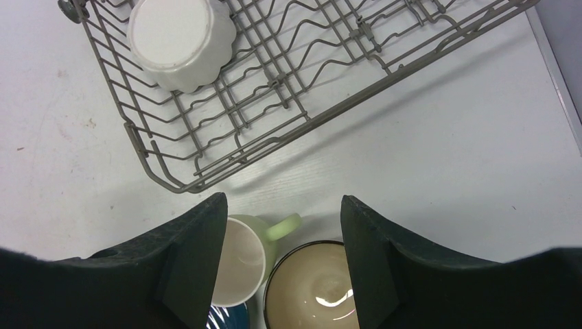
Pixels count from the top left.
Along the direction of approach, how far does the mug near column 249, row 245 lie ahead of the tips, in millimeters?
71 millimeters
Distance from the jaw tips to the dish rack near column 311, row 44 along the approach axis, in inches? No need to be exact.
10 inches
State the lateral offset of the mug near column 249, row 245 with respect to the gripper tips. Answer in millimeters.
43 millimeters left
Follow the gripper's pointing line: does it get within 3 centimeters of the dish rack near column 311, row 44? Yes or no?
No
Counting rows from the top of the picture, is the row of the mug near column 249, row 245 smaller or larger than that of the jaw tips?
Larger
